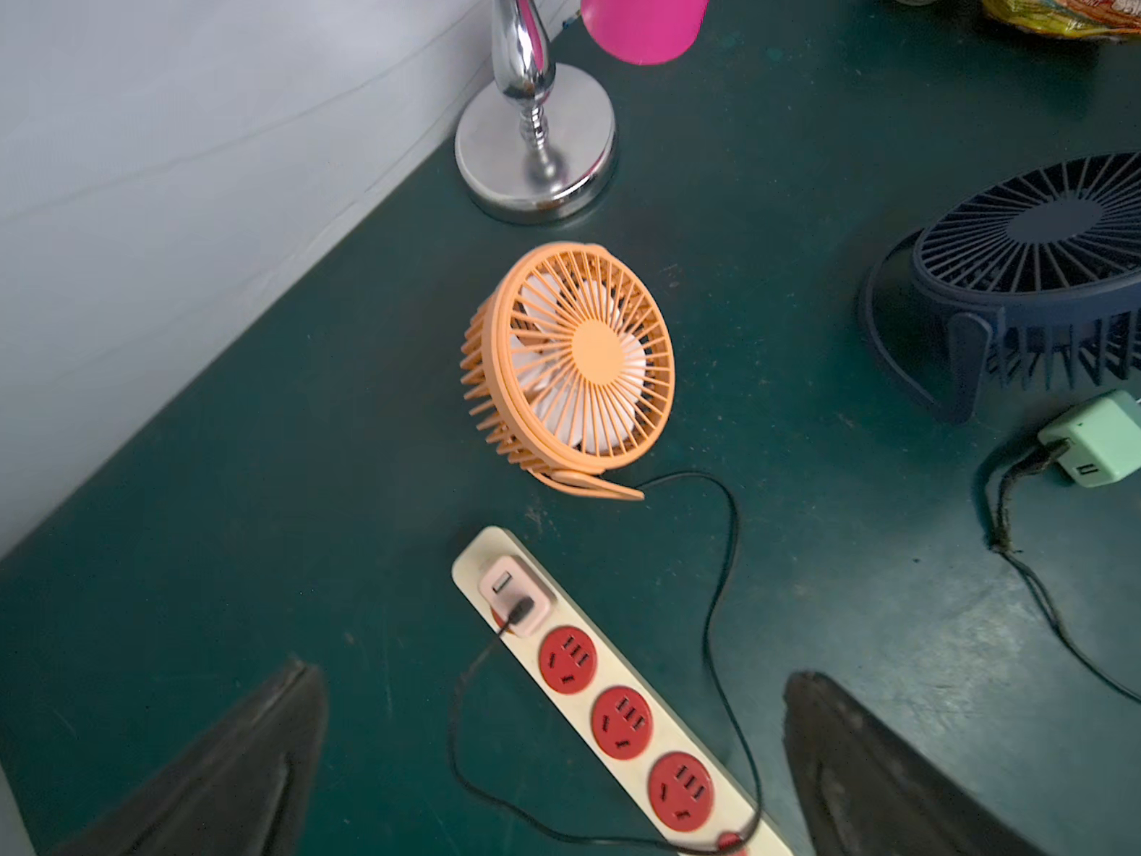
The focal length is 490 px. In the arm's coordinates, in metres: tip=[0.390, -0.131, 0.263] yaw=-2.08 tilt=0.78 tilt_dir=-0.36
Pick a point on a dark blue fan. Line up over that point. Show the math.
Dark blue fan: pixel (1074, 273)
Going straight down, the gripper lands at: (610, 616)
Gap right in the picture ≈ 0.244 m
Gap up in the picture ≈ 0.157 m
Picture right, in the arm's axes = (cos(yaw), sin(yaw)) = (cos(-2.08), sin(-2.08)) = (-0.487, -0.873)
Picture up, in the arm's axes = (-sin(yaw), cos(yaw)) = (0.873, -0.487)
Move = gap right · picture right + gap up · picture up = 0.244 · (-0.487, -0.873) + 0.157 · (0.873, -0.487) = (0.018, -0.289) m
New position = tip + move = (0.390, -0.131) + (0.018, -0.289) = (0.408, -0.420) m
Length of the move = √(0.018² + (-0.289)²) = 0.290 m
Lined up already (within 0.02 m)? 0.290 ≥ 0.02, so no
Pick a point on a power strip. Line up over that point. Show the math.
Power strip: pixel (655, 757)
Going straight down, the gripper lands at: (610, 616)
Gap right in the picture ≈ 0.024 m
Gap up in the picture ≈ -0.070 m
Picture right, in the arm's axes = (cos(yaw), sin(yaw)) = (cos(-2.08), sin(-2.08)) = (-0.487, -0.873)
Picture up, in the arm's axes = (-sin(yaw), cos(yaw)) = (0.873, -0.487)
Move = gap right · picture right + gap up · picture up = 0.024 · (-0.487, -0.873) + (-0.070) · (0.873, -0.487) = (-0.073, 0.013) m
New position = tip + move = (0.390, -0.131) + (-0.073, 0.013) = (0.317, -0.118) m
Length of the move = √((-0.073)² + 0.013²) = 0.074 m
Lined up already (within 0.02 m)? 0.074 ≥ 0.02, so no
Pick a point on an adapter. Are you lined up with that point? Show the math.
Adapter: pixel (1118, 438)
Going straight down, the gripper lands at: (610, 616)
Gap right in the picture ≈ 0.304 m
Gap up in the picture ≈ 0.093 m
Picture right, in the arm's axes = (cos(yaw), sin(yaw)) = (cos(-2.08), sin(-2.08)) = (-0.487, -0.873)
Picture up, in the arm's axes = (-sin(yaw), cos(yaw)) = (0.873, -0.487)
Move = gap right · picture right + gap up · picture up = 0.304 · (-0.487, -0.873) + 0.093 · (0.873, -0.487) = (-0.067, -0.311) m
New position = tip + move = (0.390, -0.131) + (-0.067, -0.311) = (0.323, -0.442) m
Length of the move = √((-0.067)² + (-0.311)²) = 0.318 m
Lined up (within 0.02 m)? 0.318 ≥ 0.02, so no
